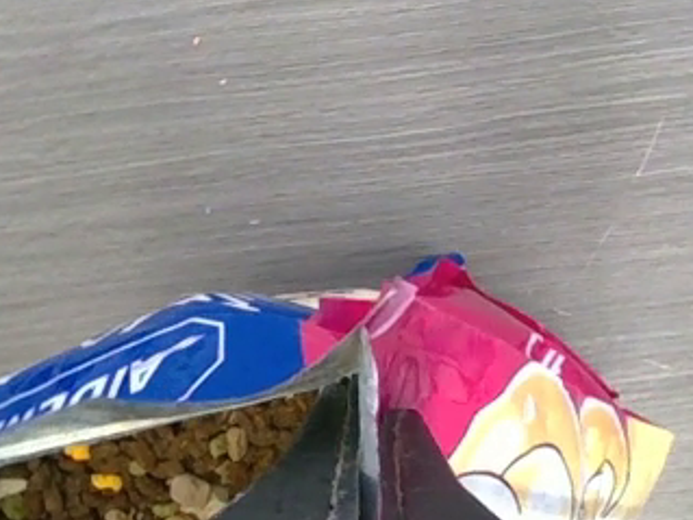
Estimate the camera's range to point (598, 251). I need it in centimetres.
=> 41.6
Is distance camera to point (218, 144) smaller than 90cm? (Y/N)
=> Y.
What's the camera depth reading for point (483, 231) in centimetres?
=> 42.1
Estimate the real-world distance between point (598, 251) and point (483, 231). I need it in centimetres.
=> 5.2
